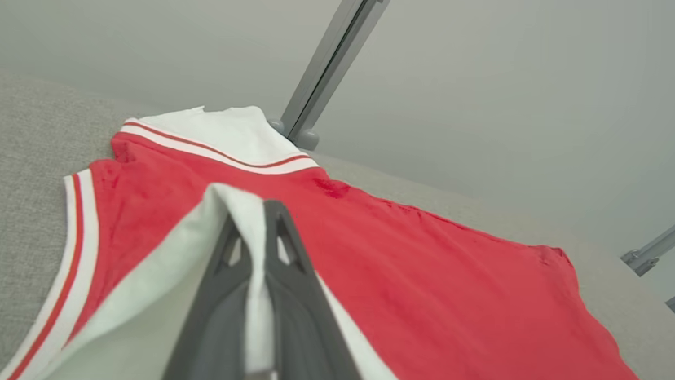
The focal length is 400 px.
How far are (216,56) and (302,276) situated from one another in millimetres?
556

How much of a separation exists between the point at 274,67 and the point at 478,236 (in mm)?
380

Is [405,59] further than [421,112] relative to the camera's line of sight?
No

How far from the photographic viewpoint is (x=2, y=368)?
13.0 cm

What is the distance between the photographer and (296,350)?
6.7cm

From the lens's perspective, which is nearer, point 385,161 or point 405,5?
point 405,5

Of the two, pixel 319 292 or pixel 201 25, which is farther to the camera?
pixel 201 25

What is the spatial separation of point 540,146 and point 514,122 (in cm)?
10.1

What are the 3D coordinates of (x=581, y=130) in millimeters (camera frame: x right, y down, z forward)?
(471, -116, 852)

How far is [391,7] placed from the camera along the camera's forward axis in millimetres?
594

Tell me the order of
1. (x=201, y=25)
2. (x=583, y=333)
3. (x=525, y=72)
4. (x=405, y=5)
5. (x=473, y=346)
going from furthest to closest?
(x=525, y=72) > (x=405, y=5) > (x=201, y=25) > (x=583, y=333) > (x=473, y=346)

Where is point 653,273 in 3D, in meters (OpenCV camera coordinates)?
(0.919, 0.245, 1.300)

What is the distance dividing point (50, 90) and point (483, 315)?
365 mm

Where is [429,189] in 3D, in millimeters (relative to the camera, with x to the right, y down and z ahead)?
(100, 0, 468)

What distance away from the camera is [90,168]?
0.704 feet

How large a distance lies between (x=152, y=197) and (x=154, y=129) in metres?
0.074

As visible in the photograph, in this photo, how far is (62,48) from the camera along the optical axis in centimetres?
49.5

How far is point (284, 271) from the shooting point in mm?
80

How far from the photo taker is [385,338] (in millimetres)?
238

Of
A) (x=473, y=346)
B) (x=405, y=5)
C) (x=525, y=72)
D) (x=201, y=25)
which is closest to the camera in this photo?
(x=473, y=346)

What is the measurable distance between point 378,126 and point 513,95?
0.241 m

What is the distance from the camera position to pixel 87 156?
0.233m

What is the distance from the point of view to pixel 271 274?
7.9cm
